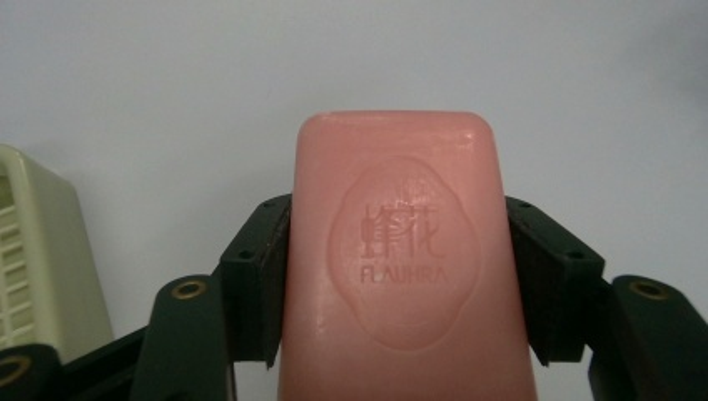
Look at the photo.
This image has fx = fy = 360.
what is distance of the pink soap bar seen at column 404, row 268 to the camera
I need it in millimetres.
69 millimetres.
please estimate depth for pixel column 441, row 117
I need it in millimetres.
81 millimetres.
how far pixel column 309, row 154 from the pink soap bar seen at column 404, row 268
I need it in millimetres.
31 millimetres.
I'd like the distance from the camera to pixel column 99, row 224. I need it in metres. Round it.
0.18 metres.
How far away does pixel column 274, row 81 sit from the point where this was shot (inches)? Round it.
9 inches.
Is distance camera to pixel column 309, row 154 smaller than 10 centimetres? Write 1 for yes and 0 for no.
1
